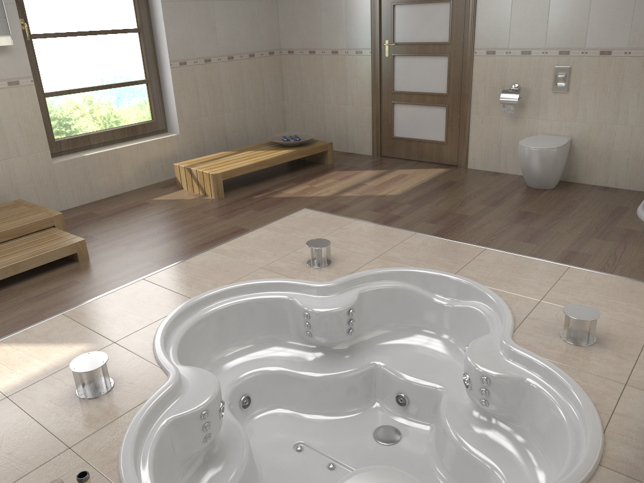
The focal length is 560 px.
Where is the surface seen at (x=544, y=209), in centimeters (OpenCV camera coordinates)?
(165, -24, 412)

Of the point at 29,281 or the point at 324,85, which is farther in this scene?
the point at 324,85

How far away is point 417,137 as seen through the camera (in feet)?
18.1

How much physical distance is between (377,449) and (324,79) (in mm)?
4211

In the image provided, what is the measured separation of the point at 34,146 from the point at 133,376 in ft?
8.96

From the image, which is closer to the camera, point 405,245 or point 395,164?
point 405,245

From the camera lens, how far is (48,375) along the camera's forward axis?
7.98ft

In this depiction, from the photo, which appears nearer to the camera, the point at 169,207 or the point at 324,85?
the point at 169,207

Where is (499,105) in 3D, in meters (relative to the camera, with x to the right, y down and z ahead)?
(1.55, -1.19, 4.88)

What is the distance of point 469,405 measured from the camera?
2690 mm

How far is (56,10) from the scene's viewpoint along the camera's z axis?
175 inches

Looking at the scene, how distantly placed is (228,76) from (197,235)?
2.41 metres

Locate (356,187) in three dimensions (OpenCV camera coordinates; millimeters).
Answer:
(297, -466, 4835)

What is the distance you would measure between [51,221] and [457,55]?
361 cm

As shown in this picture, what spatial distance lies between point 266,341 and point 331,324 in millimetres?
454

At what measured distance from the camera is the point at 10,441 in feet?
6.74

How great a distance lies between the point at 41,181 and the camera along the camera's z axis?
14.5 feet

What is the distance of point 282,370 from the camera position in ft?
10.1

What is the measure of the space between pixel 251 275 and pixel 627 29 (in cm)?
330

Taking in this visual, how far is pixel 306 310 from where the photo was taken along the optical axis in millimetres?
3003

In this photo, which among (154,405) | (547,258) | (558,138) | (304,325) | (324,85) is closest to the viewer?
(154,405)

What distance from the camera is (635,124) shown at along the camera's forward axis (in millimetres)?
4271

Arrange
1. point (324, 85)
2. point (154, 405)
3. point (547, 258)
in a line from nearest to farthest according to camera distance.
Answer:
1. point (154, 405)
2. point (547, 258)
3. point (324, 85)
